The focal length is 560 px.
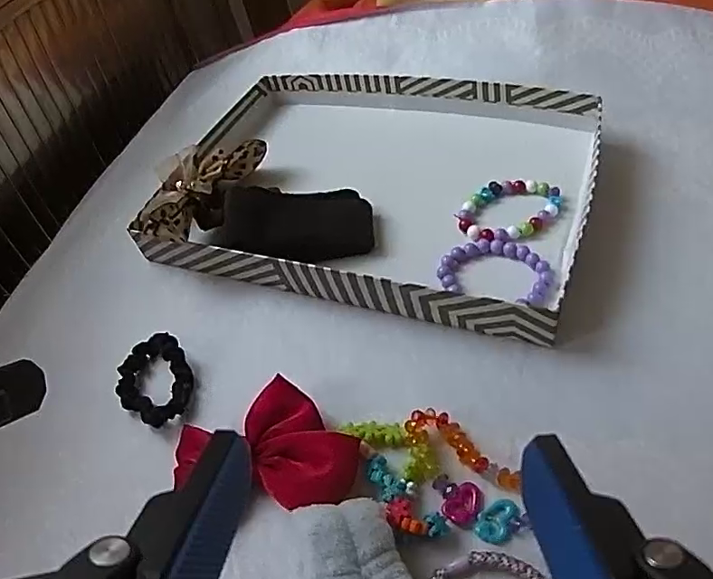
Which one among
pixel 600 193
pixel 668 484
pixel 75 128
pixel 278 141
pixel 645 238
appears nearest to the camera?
pixel 668 484

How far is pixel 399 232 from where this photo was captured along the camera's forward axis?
39.5 cm

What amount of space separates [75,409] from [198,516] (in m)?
0.321

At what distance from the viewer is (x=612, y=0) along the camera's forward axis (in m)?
0.463

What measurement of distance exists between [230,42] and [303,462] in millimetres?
818

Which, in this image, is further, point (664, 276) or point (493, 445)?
point (664, 276)

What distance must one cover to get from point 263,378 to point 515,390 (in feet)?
0.495

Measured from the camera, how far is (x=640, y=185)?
38.5 centimetres

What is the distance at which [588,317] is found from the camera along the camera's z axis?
31.7cm

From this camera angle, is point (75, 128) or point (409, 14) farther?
point (75, 128)

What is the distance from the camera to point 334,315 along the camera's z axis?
359mm

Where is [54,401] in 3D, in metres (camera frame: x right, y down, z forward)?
(-0.222, 0.080, 0.359)

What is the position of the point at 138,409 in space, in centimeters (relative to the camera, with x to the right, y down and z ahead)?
(-13.9, 7.6, 32.9)

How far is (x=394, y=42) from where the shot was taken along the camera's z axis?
534 mm

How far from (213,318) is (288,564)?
183 millimetres

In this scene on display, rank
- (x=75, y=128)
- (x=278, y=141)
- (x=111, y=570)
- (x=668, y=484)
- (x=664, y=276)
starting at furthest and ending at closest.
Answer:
(x=75, y=128) → (x=278, y=141) → (x=664, y=276) → (x=668, y=484) → (x=111, y=570)

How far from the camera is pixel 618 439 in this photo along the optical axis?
10.29 inches

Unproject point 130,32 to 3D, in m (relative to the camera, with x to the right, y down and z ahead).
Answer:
(-0.318, -0.359, 0.671)

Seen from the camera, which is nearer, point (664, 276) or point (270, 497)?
point (270, 497)

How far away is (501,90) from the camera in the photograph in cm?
43.9

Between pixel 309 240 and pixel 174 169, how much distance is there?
161mm

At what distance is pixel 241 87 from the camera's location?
0.584 metres

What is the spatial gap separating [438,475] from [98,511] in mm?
205
